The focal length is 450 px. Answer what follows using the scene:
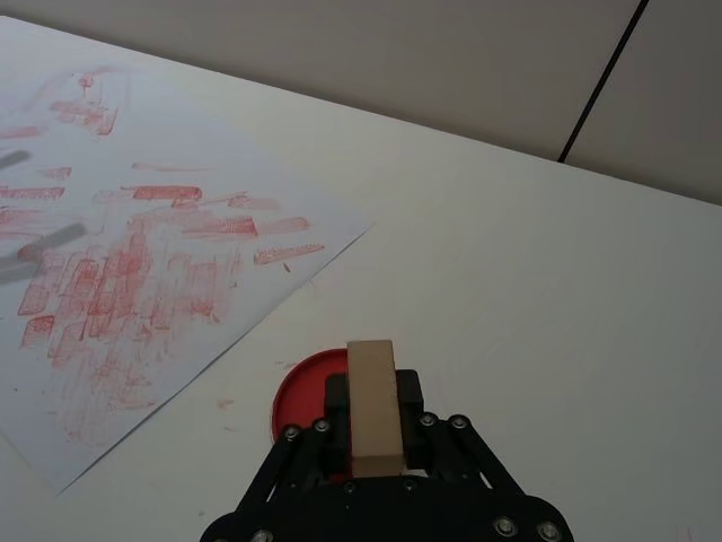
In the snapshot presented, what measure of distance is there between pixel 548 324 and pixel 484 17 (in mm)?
211

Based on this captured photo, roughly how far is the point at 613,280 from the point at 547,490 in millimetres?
151

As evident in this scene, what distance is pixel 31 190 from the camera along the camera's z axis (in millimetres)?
283

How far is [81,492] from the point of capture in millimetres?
181

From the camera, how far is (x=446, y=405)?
220 mm

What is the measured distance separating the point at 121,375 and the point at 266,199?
0.143m

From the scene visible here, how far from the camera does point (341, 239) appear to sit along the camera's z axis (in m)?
0.289

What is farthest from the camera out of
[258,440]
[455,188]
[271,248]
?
[455,188]

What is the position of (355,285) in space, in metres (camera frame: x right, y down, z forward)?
(-0.002, 0.008, 0.269)

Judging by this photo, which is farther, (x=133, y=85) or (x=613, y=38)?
(x=133, y=85)

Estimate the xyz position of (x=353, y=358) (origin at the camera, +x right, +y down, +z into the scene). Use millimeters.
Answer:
(-2, 32, 162)

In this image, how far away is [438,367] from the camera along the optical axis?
0.235 m

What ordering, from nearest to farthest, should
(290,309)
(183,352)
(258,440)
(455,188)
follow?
(258,440)
(183,352)
(290,309)
(455,188)

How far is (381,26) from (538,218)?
0.605 ft

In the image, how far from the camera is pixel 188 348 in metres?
0.226

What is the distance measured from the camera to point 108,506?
17.9 centimetres

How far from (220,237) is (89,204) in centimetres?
8.8

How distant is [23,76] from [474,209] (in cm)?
37.5

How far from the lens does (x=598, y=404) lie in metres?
0.228

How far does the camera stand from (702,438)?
8.66 inches

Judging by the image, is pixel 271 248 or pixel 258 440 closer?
pixel 258 440

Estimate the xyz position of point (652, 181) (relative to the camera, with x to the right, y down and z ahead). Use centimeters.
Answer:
(23.2, -7.1, 34.7)
